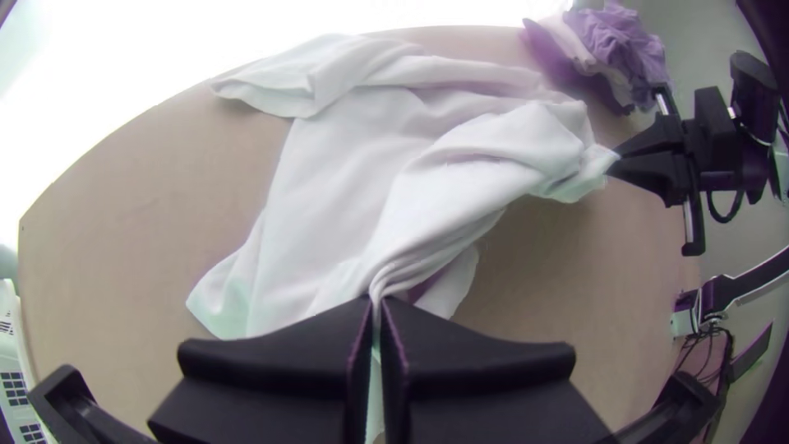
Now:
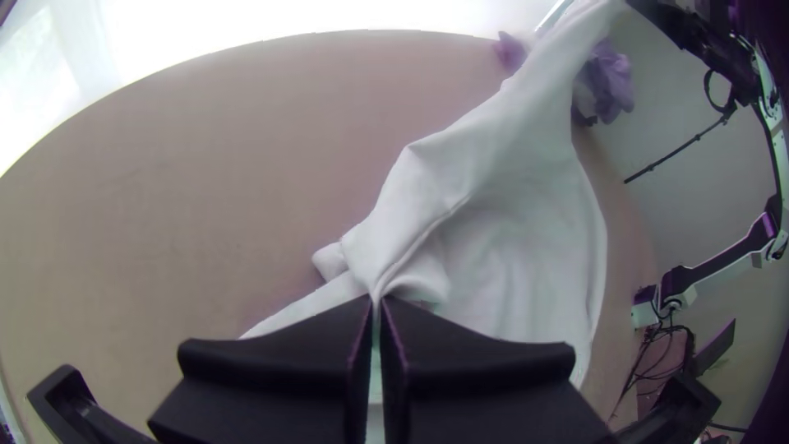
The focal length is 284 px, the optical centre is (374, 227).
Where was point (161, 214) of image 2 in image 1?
[173, 239]
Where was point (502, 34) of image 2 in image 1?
[527, 22]
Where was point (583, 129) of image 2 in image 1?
[619, 118]
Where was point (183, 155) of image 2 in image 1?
[192, 180]
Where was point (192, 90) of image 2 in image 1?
[199, 112]
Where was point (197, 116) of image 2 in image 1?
[204, 139]
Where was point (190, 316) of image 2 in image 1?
[201, 336]
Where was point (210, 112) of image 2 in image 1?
[216, 133]
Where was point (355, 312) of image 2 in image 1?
on the gripper
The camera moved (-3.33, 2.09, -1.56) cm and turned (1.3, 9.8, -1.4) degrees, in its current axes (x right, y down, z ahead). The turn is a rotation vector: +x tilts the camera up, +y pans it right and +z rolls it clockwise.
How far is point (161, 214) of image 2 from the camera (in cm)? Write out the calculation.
Match in image 1: (173, 239)
Lens distortion: too large to triangulate
Depth ≈ 18.8 cm
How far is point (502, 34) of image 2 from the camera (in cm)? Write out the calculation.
Match in image 1: (527, 22)
Lens distortion: too large to triangulate
Depth ≈ 45.3 cm
